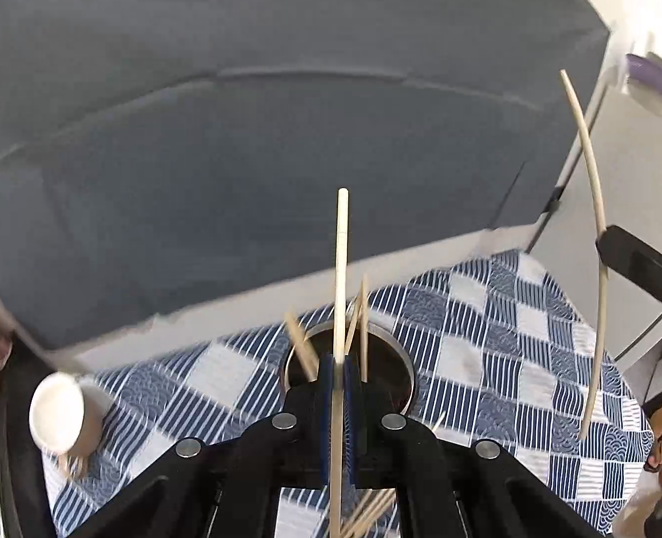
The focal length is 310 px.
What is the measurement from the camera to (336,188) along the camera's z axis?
1.259 feet

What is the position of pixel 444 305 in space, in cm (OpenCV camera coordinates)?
(18.8, 5.8, 47.9)

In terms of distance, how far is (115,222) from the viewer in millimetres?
273

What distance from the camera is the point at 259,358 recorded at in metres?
0.384

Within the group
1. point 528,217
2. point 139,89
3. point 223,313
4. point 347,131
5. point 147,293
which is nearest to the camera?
point 139,89

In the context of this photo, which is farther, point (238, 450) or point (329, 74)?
point (329, 74)

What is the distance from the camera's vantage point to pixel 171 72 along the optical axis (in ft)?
0.662

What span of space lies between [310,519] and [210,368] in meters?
0.225

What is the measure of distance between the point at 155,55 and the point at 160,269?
255 mm

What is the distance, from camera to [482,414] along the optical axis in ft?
1.155

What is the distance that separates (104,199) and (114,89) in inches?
4.59

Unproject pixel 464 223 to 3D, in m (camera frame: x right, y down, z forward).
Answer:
(0.271, -0.095, 0.580)

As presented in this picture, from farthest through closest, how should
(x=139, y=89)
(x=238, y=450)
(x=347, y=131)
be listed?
(x=347, y=131) → (x=139, y=89) → (x=238, y=450)

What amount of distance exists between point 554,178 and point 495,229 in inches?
9.60

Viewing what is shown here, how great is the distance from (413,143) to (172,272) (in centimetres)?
35.9

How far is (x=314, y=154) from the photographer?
0.334 m

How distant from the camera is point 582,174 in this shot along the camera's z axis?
1.976ft

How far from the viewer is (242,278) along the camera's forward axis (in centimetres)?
42.8

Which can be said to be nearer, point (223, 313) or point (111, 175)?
point (111, 175)

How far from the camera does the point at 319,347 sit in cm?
23.6

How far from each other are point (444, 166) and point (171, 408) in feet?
1.690

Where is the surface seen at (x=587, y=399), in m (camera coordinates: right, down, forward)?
(0.459, 0.224, 0.365)

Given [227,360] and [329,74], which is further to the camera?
[227,360]
